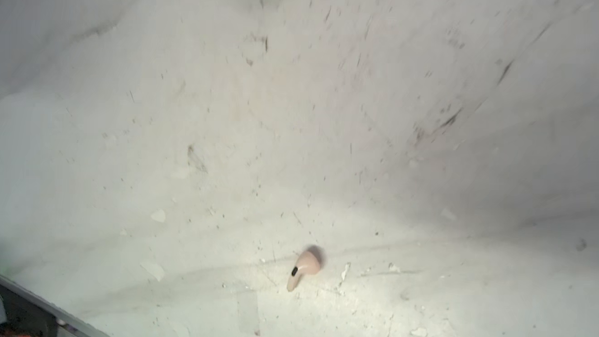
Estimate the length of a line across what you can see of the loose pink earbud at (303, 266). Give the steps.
Actual span: about 2.3 cm
Edge pixels: (289, 277), (317, 257)
Apparent span = sqrt((317 - 289)^2 + (277 - 257)^2) = 34 px
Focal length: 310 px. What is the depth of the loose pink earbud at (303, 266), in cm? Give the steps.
Depth = focal length * actual span / apparent span = 310 * 2.3 / 34 = 21.0 cm
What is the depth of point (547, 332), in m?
0.17
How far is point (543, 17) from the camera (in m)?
0.17
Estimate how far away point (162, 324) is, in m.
0.27
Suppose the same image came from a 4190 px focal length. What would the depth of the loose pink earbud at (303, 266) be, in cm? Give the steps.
Depth = focal length * actual span / apparent span = 4190 * 2.3 / 34 = 283.4 cm
